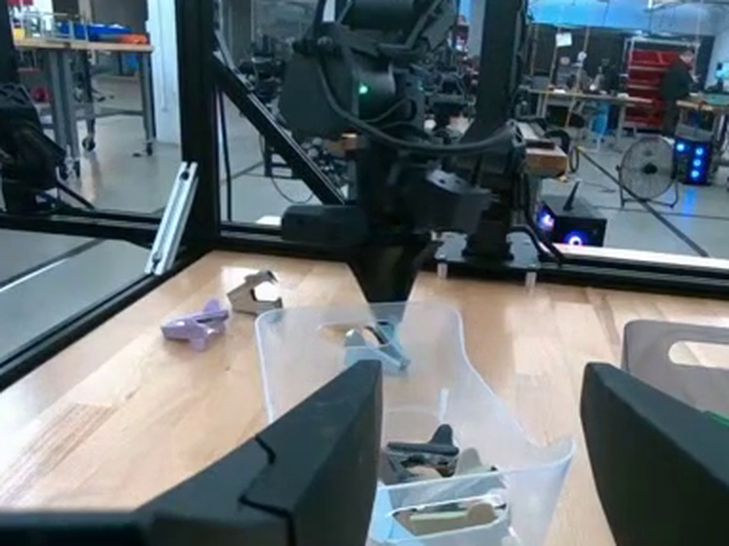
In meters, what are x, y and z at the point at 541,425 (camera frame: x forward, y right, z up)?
(0.441, 0.130, -0.112)

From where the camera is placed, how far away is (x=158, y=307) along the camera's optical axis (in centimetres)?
63.1

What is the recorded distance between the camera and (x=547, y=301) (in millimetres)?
674

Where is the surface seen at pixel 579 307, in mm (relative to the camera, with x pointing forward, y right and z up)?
(665, 239, -38)

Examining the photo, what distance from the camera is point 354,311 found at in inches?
17.11

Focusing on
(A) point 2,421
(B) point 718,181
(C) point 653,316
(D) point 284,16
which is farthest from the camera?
(B) point 718,181

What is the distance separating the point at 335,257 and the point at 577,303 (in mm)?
304

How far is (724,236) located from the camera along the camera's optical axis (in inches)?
135.73

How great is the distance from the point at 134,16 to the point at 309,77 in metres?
4.735

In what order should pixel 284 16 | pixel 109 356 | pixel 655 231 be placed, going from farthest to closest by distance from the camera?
pixel 284 16, pixel 655 231, pixel 109 356

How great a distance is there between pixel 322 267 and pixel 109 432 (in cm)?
37.6

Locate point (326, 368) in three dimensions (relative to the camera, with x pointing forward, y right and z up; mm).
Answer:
(441, -26, -67)

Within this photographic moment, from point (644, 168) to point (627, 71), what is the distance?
89.5cm

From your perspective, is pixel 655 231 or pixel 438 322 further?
pixel 655 231

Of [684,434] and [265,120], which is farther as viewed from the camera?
[265,120]

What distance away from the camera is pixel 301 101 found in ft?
1.394

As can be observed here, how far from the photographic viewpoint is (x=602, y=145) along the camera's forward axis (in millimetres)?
4439

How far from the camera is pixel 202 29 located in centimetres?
74.1

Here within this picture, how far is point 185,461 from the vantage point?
15.64 inches

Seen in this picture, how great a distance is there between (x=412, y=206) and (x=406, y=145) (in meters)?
0.048

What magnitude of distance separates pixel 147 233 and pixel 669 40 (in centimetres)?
467.0

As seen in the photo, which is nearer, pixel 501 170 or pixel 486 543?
pixel 486 543

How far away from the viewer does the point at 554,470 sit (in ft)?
0.875
